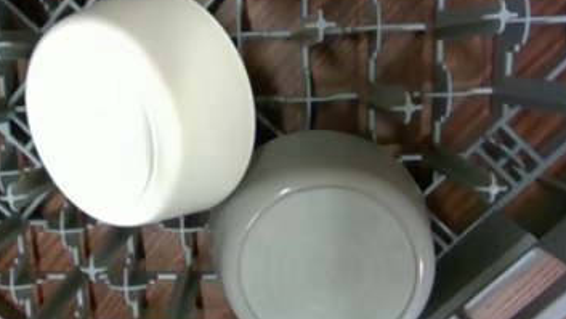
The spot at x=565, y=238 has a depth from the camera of 27.6 cm.
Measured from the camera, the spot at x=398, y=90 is 29.5 cm away.
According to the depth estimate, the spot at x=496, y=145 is 32.5 cm from the camera.
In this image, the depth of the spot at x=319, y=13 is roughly 29.1 cm.
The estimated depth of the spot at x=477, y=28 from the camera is 27.7 cm.
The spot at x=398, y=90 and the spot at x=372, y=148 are 3.5 cm apart.
